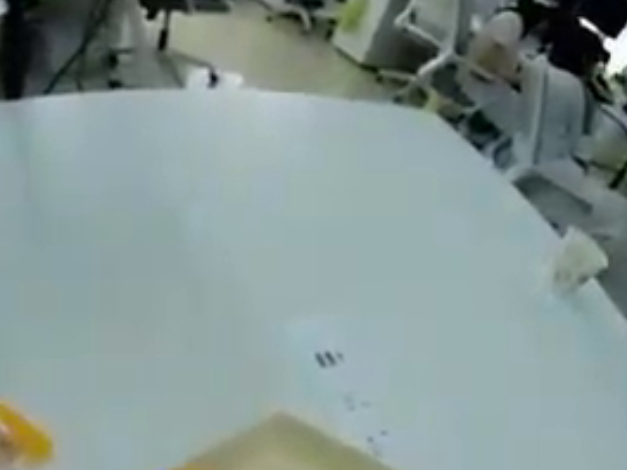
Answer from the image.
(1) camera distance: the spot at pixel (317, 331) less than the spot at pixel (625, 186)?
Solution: yes
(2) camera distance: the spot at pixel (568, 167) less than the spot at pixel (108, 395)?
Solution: no
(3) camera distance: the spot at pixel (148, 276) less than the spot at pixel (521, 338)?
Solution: yes
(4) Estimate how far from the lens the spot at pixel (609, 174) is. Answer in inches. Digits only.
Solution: 97.4
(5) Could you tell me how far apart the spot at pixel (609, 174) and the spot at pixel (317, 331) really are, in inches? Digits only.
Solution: 105.2
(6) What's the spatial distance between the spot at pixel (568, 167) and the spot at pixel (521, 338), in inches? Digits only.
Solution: 54.3
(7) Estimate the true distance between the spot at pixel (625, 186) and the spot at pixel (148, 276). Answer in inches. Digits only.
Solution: 110.5
